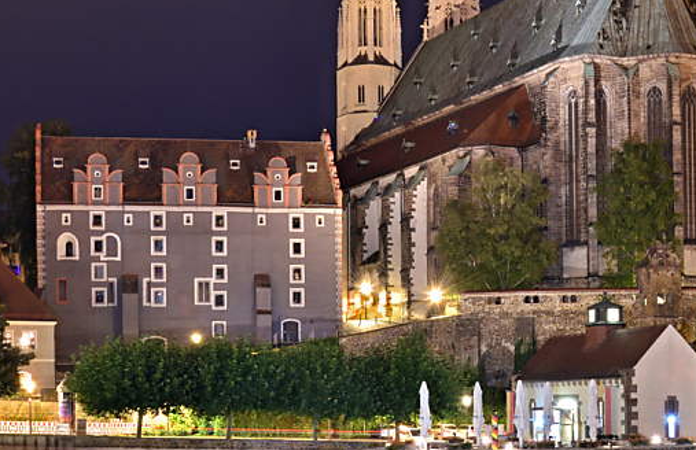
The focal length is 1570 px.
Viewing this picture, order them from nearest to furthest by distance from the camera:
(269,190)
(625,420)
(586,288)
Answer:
(625,420), (586,288), (269,190)

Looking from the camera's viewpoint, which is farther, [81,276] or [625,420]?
[81,276]

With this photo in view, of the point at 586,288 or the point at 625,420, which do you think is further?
the point at 586,288

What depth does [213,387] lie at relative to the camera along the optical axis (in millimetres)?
56044

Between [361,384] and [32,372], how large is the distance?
17.7 meters

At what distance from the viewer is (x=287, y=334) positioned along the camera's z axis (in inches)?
2968

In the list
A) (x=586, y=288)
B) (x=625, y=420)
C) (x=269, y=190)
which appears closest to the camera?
(x=625, y=420)

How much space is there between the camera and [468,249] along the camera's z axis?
73.9 meters

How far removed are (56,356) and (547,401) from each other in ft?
93.2

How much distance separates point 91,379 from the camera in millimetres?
55787

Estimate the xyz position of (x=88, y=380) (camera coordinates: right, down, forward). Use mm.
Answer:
(-9131, 5493, 55950)

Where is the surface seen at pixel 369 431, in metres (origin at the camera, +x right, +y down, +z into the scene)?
(0.81, 7.56, 57.55)

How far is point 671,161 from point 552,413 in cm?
2863

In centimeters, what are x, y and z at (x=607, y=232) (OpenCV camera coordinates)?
(1218, 36, 7329)

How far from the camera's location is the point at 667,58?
77.6m

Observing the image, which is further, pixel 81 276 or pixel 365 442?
pixel 81 276

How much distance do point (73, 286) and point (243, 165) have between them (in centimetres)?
1029

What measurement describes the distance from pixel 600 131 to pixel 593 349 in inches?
1081

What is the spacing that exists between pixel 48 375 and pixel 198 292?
9785mm

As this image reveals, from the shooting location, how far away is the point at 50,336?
68.2 meters

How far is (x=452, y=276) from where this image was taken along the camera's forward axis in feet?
246

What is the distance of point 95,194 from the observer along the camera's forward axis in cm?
7576

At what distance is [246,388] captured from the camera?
55.8 m
